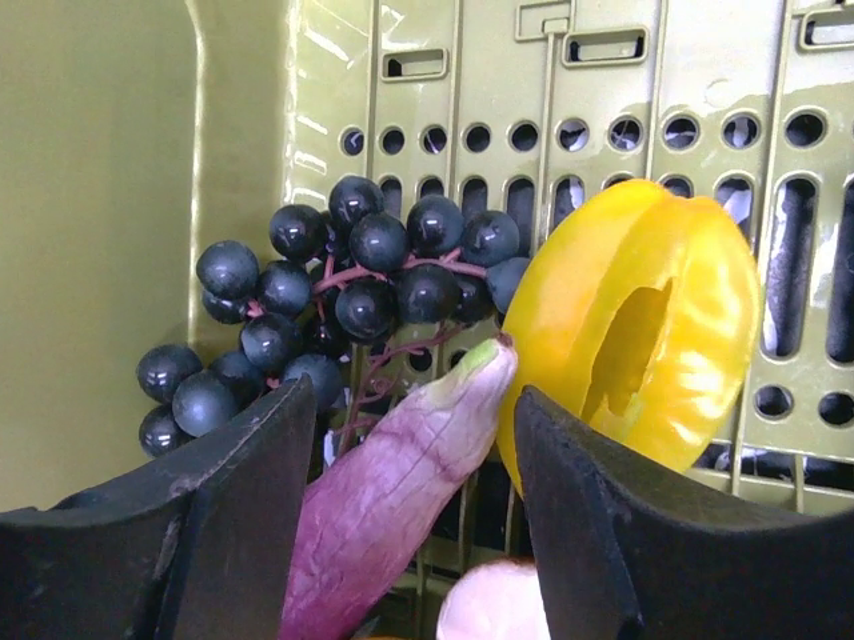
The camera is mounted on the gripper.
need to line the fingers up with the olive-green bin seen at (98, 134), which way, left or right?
Left.

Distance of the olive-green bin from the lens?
15.8 cm.

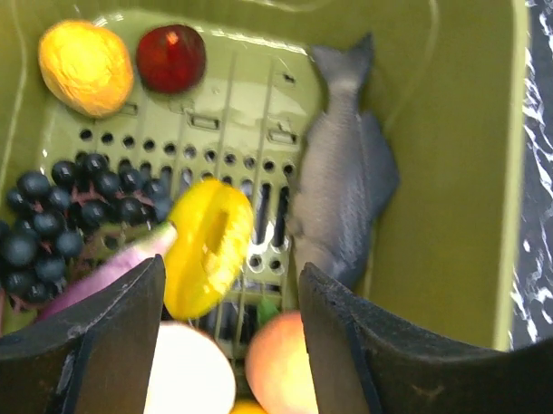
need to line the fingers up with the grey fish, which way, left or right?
Right.

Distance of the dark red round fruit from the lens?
25.6 cm.

